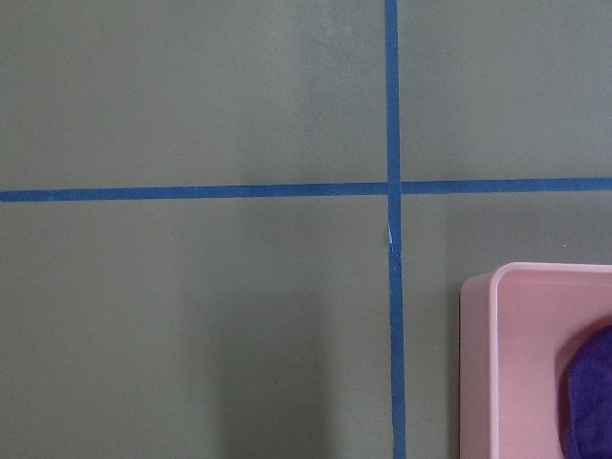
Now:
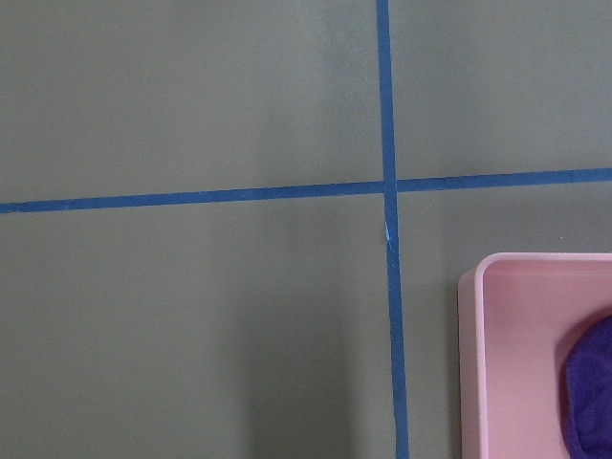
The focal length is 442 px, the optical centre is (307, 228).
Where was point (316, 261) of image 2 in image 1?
[315, 262]
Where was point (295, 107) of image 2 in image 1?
[298, 102]
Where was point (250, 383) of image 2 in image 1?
[243, 388]
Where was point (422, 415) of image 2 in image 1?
[420, 423]
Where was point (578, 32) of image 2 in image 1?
[586, 39]
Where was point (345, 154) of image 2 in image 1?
[349, 153]
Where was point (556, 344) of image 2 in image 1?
[556, 353]
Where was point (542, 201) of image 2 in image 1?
[547, 208]
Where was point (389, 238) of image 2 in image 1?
[392, 241]
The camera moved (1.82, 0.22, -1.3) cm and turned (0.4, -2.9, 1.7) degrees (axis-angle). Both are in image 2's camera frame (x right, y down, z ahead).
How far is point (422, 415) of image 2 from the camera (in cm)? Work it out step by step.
Same point in image 1: (420, 423)
Lens distortion: small
Corrected for the turn = (420, 423) rotated by (-0.4, 2.9, -1.7) degrees = (450, 426)
Shift in x = 450 - 422 = 28 px
Pixels from centre = 450 - 307 = 143 px
Depth = (focal length × move right - pixels from centre × move ahead) / shift = (442 × 1.82 - 143 × (-1.3)) / 28 = (804.44 - (-185.9)) / 28 = 990.34 / 28 = 35.4 cm
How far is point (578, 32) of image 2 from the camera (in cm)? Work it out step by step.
Same point in image 1: (586, 39)
Lens distortion: small
Corrected for the turn = (586, 39) rotated by (-0.4, 2.9, -1.7) degrees = (611, 28)
Shift in x = 611 - 578 = 33 px
Pixels from centre = 611 - 307 = 304 px
Depth = (focal length × move right - pixels from centre × move ahead) / shift = (442 × 1.82 - 304 × (-1.3)) / 33 = (804.44 - (-395.2)) / 33 = 1199.64 / 33 = 36.4 cm
